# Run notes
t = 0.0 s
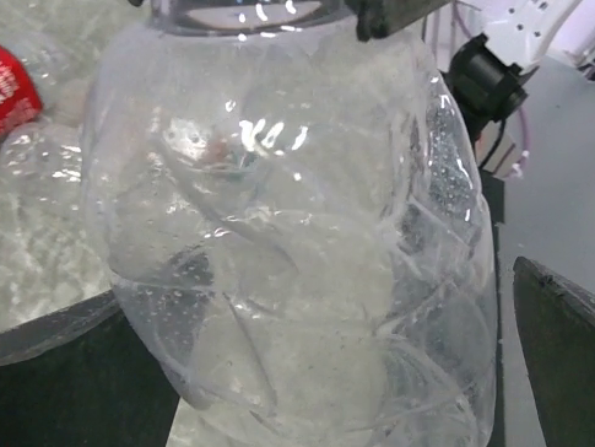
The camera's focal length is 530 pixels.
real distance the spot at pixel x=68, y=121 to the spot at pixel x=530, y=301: 50 cm.
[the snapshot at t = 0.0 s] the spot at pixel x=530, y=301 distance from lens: 12 cm.
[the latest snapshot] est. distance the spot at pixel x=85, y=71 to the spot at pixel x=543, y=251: 54 cm.
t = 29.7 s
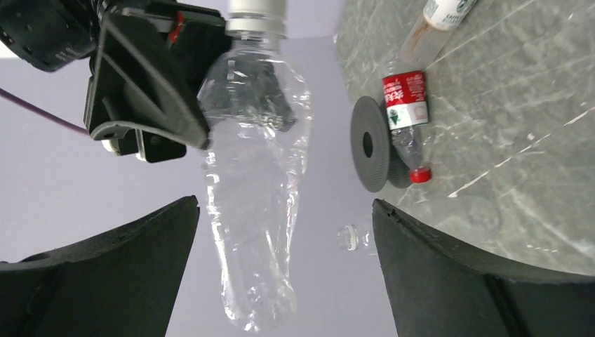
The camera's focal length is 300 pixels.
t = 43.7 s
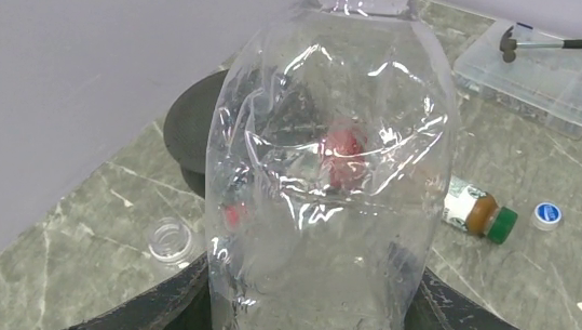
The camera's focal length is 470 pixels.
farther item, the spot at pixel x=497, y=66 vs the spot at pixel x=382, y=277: The spot at pixel x=497, y=66.
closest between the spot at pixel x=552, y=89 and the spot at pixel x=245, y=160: The spot at pixel x=245, y=160.
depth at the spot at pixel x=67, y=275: 59 cm.
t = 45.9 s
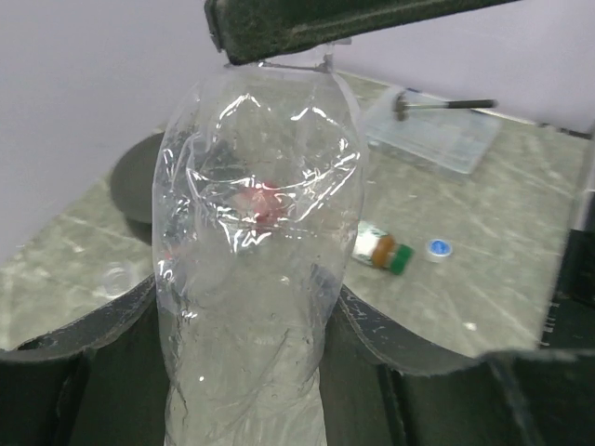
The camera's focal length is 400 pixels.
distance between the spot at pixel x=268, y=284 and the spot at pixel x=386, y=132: 65 cm.
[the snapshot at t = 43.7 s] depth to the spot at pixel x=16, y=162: 62 cm.
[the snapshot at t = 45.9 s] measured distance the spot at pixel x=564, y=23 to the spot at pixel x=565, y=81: 10 cm.
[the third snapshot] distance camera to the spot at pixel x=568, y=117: 59 cm.
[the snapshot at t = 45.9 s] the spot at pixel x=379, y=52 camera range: 84 cm.
